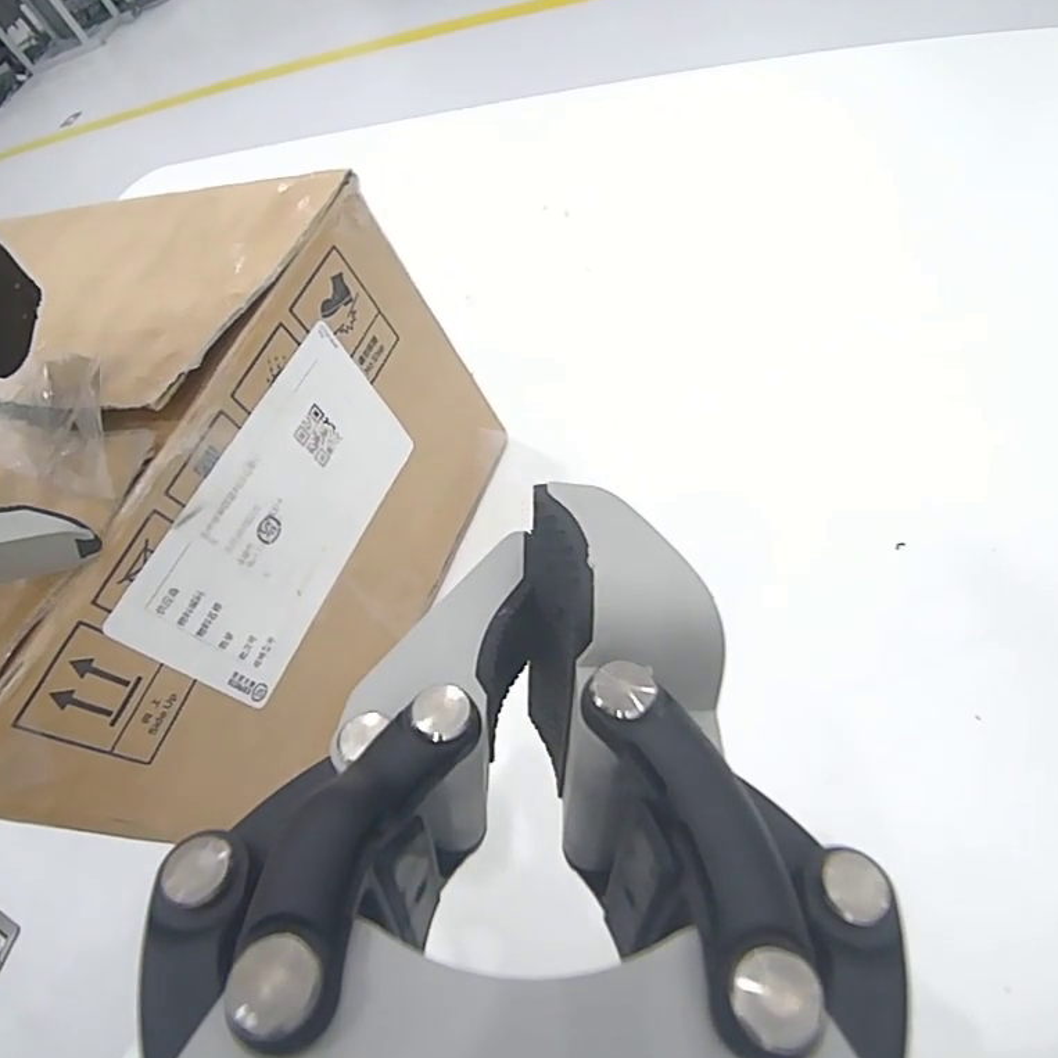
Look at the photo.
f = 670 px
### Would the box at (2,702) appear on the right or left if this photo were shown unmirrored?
left

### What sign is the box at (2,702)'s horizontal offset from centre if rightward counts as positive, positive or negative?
negative

